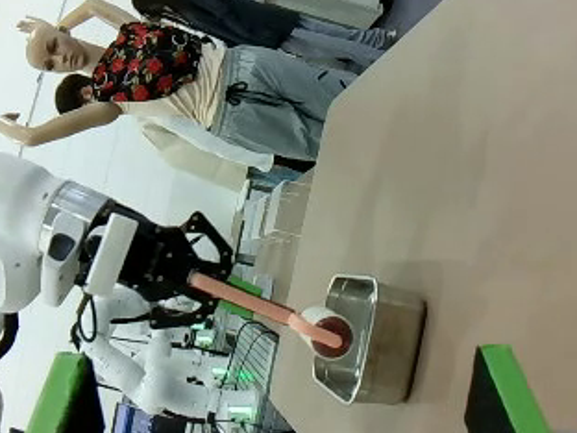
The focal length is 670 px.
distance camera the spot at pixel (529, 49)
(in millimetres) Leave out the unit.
539

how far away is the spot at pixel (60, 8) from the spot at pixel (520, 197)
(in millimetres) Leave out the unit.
4287

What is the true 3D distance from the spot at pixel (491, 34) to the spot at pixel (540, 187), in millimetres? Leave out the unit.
213

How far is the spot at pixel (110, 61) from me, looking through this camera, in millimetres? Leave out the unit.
2024

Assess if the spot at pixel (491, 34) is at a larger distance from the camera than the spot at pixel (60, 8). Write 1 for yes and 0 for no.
0

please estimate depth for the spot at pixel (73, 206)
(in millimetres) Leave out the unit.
639

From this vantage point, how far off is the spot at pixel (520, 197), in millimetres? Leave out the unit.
509

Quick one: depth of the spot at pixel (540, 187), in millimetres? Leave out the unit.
481

